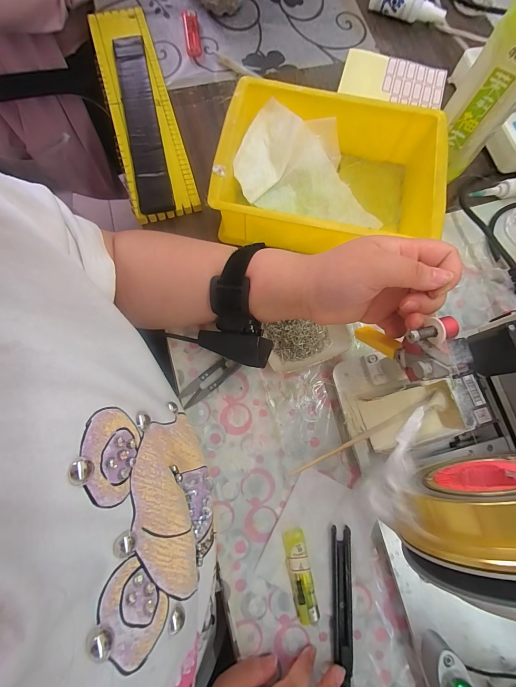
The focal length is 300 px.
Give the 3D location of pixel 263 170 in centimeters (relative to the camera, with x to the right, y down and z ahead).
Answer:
(0.7, -21.6, 37.8)

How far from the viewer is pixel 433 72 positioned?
0.450 meters

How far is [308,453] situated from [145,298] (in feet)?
0.752

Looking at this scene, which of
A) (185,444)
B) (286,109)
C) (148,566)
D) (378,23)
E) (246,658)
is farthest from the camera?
(378,23)

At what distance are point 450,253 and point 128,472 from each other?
0.264m

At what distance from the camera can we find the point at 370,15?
480 millimetres

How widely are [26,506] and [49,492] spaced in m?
0.010

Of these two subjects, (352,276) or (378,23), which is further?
(378,23)

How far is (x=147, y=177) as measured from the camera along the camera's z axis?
374mm

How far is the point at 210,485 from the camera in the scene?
275 mm

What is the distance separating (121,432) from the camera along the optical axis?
0.197 meters

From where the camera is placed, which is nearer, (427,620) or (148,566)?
(148,566)

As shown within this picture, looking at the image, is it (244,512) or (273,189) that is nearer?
(244,512)

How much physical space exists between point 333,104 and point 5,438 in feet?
1.424

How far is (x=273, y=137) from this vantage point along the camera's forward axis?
367 millimetres

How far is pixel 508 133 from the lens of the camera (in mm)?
366

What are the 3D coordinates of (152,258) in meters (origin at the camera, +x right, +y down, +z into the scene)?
(-0.099, -0.079, 0.283)

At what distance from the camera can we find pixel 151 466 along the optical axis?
21.3cm

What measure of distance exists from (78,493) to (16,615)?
50 millimetres

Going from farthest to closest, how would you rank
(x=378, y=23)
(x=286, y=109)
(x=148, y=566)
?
(x=378, y=23), (x=286, y=109), (x=148, y=566)

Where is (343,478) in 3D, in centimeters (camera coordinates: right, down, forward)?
(8.9, 14.2, 31.6)

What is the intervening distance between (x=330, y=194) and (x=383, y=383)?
0.242 meters

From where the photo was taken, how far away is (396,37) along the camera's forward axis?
0.484m
